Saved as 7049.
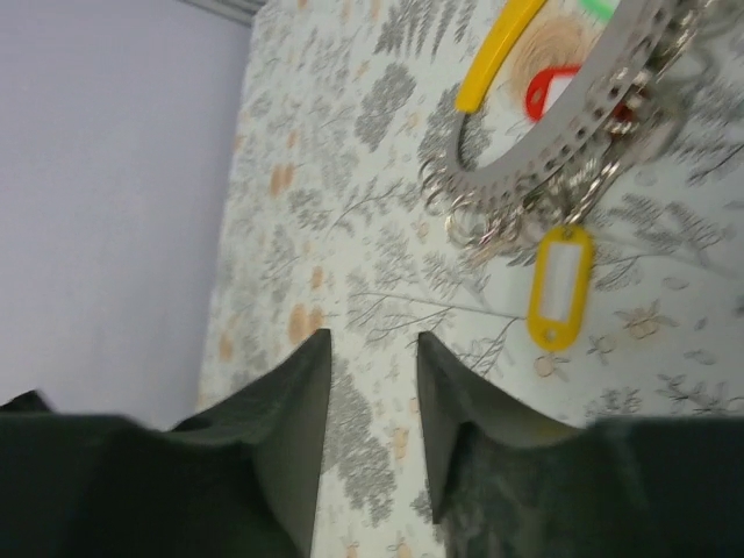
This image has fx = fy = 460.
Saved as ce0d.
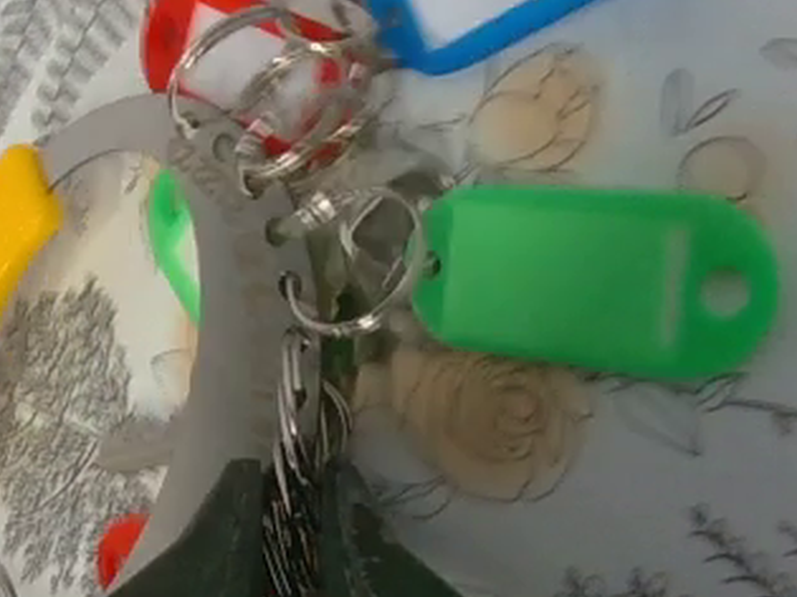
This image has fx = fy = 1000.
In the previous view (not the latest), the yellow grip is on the right.
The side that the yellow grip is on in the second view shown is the left.
